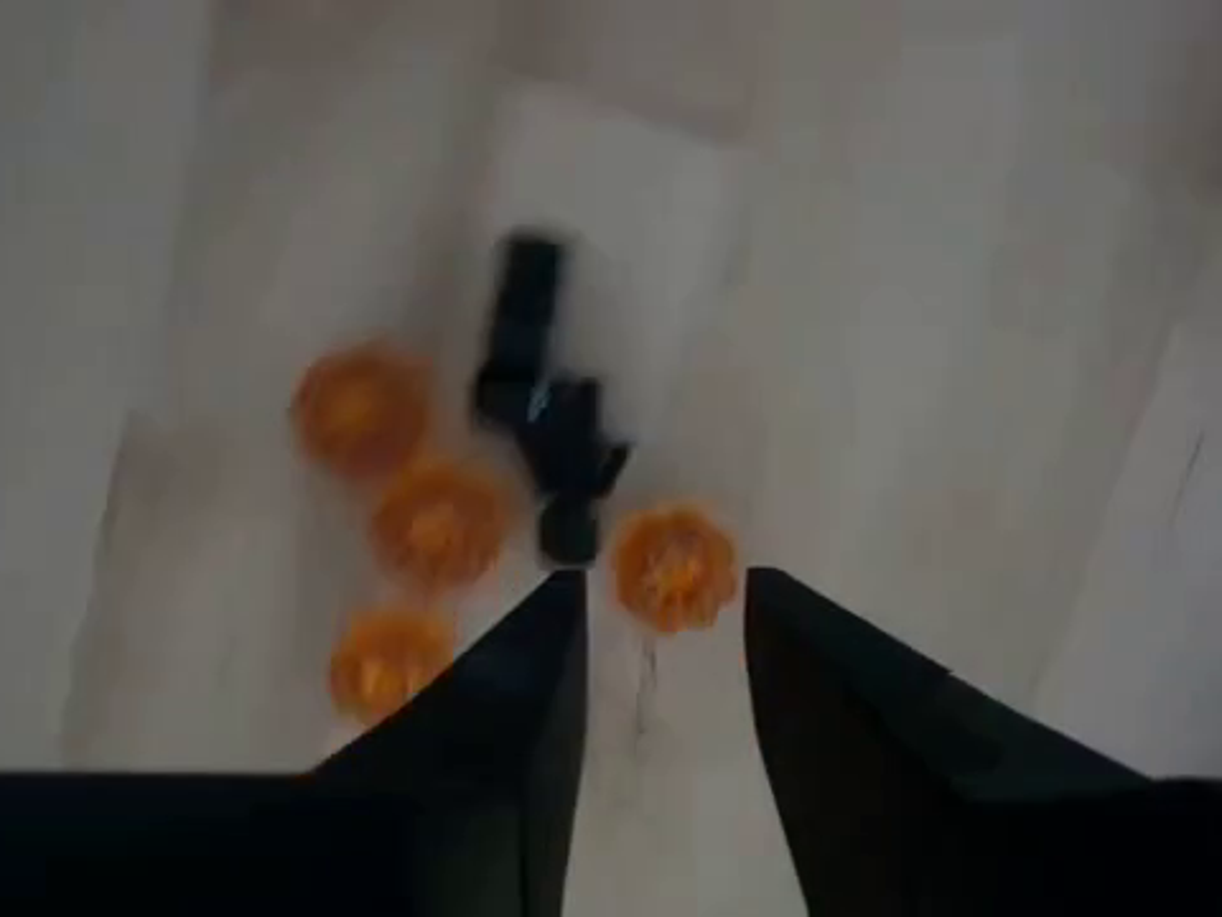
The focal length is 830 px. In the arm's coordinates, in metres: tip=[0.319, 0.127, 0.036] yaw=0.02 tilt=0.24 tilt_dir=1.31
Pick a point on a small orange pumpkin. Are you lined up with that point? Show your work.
Small orange pumpkin: pixel (390, 658)
Where the gripper would land: (628, 537)
Gap right in the picture ≈ -0.043 m
Gap up in the picture ≈ -0.023 m
Picture right, in the arm's axes = (cos(yaw), sin(yaw)) = (cos(0.02), sin(0.02)) = (1.000, 0.020)
Picture up, in the arm's axes = (-sin(yaw), cos(yaw)) = (-0.020, 1.000)
Move = gap right · picture right + gap up · picture up = -0.043 · (1.000, 0.020) + (-0.023) · (-0.020, 1.000) = (-0.043, -0.024) m
New position = tip + move = (0.319, 0.127) + (-0.043, -0.024) = (0.276, 0.103) m
Distance to move = √((-0.043)² + (-0.024)²) = 0.049 m
Lined up (within 0.02 m)? 0.049 ≥ 0.02, so no
